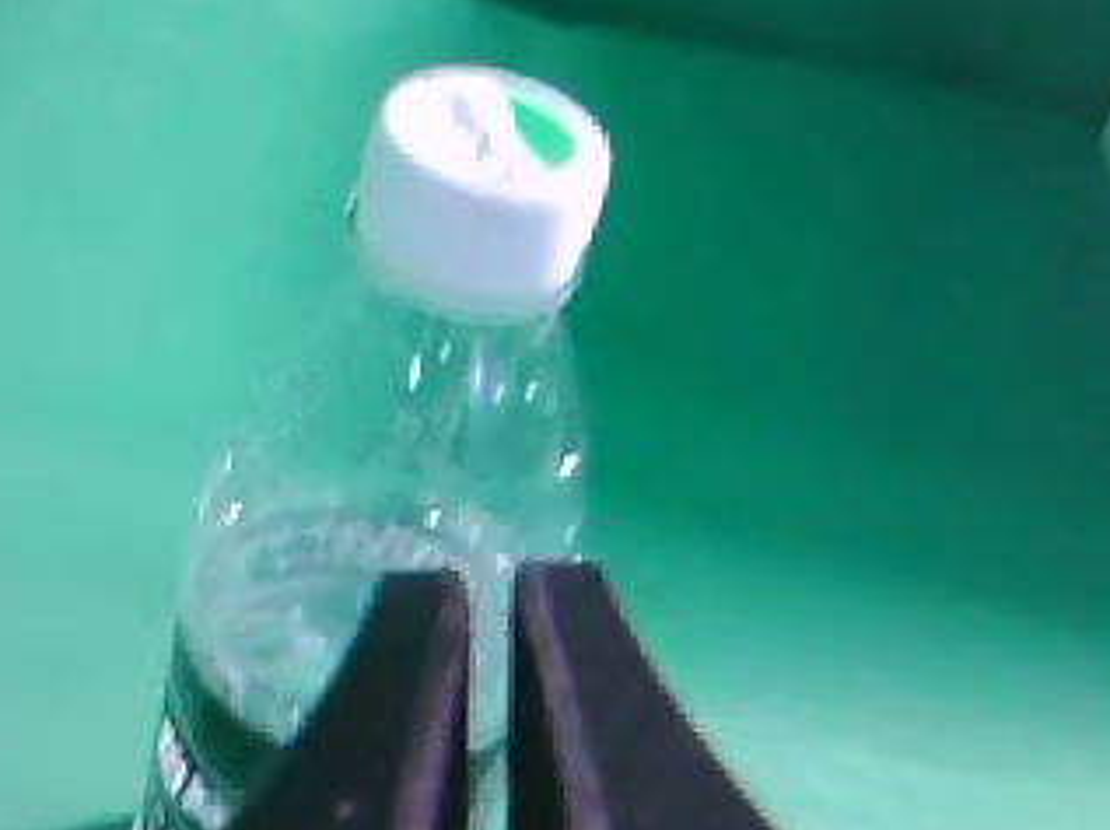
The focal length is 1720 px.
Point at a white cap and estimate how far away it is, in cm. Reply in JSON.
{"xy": [484, 190], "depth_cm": 21.8}
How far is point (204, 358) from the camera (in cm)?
47.2
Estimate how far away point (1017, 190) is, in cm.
68.2
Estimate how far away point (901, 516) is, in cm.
48.1
